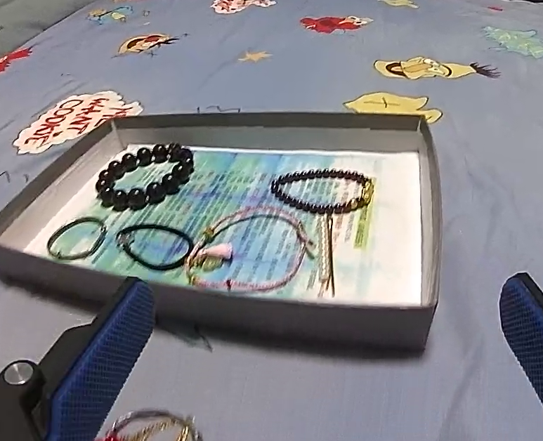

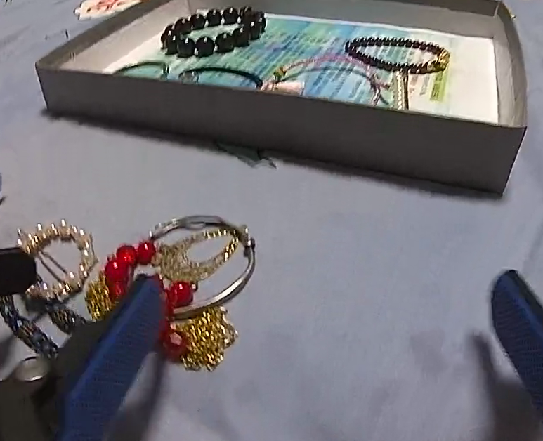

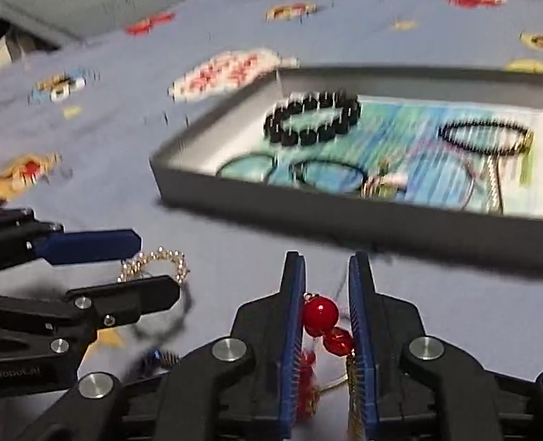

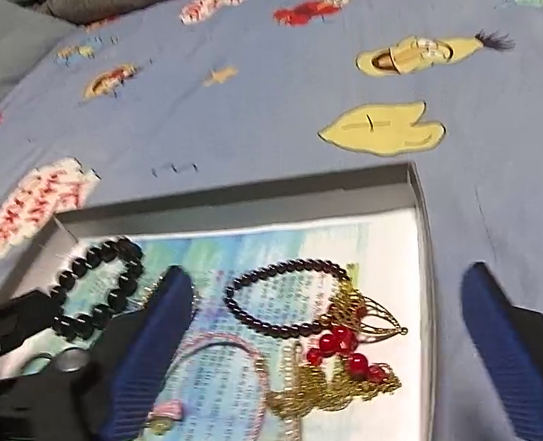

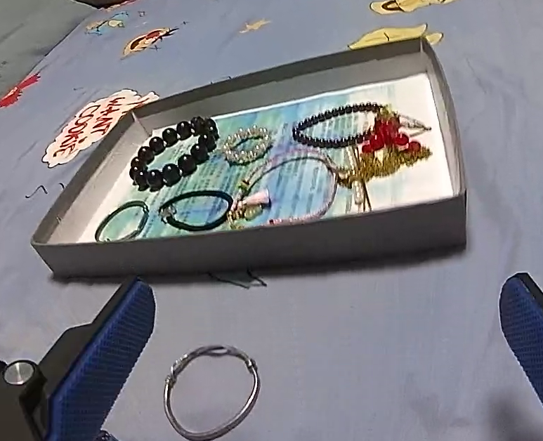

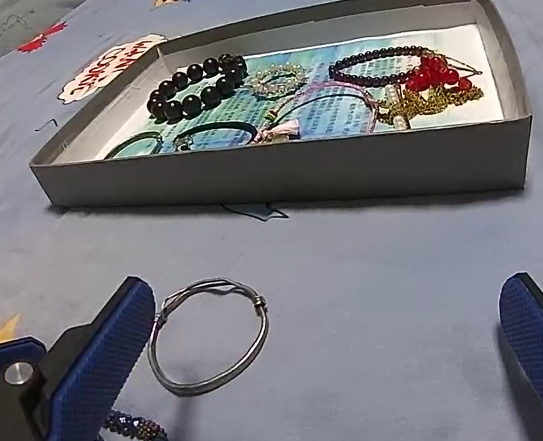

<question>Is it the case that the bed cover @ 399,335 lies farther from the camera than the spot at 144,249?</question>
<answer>No</answer>
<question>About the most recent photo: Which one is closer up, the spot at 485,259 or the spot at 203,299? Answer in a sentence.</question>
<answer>Comparing the spot at 485,259 with the spot at 203,299, the nearer to the camera is the spot at 485,259.</answer>
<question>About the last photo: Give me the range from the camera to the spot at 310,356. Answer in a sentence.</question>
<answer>The picture puts the spot at 310,356 at a depth of 13.8 centimetres.</answer>
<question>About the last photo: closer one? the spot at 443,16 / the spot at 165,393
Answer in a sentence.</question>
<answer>Of the spot at 443,16 and the spot at 165,393, nearest the camera position is the spot at 165,393.</answer>
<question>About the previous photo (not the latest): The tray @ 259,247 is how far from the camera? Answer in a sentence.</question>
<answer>The camera sees the tray @ 259,247 at a depth of 22.5 centimetres.</answer>
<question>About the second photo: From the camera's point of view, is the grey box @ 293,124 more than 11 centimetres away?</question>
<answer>Yes</answer>
